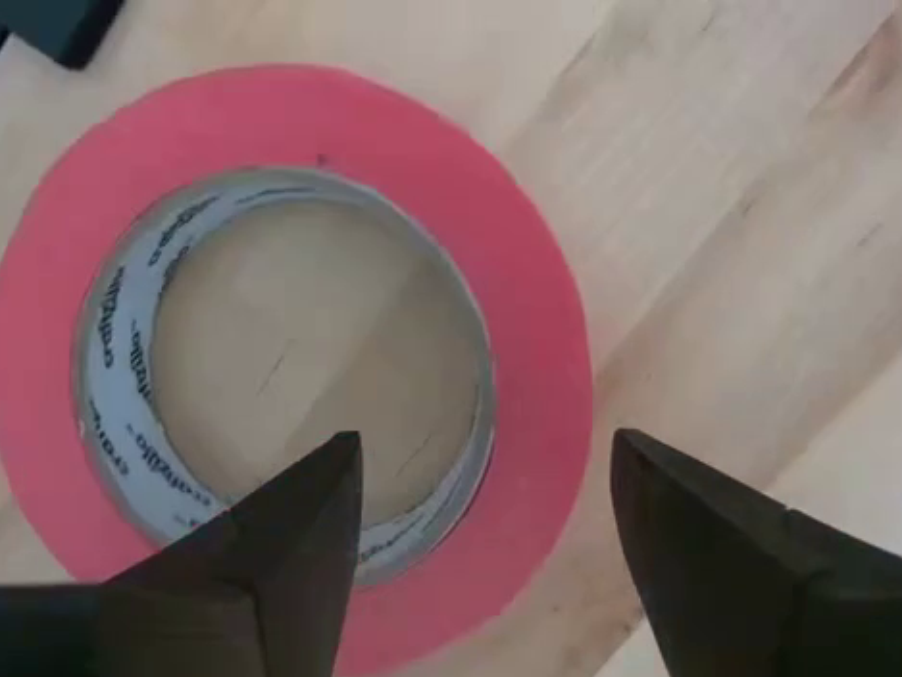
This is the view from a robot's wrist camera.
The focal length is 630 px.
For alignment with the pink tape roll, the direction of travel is left.
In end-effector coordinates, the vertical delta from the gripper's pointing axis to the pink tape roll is 5.6 centimetres up.
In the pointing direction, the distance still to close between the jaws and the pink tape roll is 2.1 centimetres.
